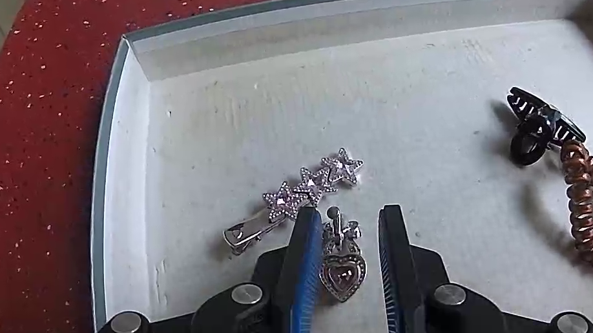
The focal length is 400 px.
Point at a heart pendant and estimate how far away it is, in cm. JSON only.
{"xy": [341, 273], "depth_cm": 13.9}
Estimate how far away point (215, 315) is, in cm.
6.9
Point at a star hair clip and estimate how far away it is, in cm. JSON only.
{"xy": [338, 168], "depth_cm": 16.3}
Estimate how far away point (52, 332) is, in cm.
12.3
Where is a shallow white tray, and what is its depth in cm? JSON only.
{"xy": [219, 104], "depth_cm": 18.7}
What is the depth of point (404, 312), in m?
0.08
